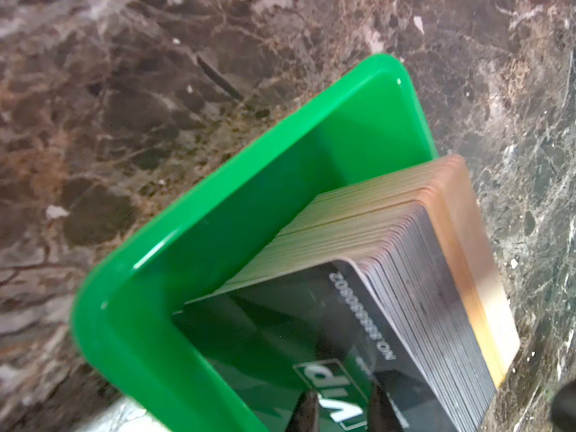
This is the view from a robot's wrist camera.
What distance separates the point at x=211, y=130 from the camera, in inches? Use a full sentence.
From the viewpoint of this photo, the point at x=211, y=130 is 4.4 in away.
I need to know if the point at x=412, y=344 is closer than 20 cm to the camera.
Yep.
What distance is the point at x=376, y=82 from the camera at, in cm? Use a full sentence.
The depth of the point at x=376, y=82 is 9.4 cm.
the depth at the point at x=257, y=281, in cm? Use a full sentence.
The camera sees the point at x=257, y=281 at a depth of 9.9 cm.
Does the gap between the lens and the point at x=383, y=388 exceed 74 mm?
Yep.
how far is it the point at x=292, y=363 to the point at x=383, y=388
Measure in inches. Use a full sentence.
The direct distance between the point at x=292, y=363 and the point at x=383, y=388 works out to 1.1 in.
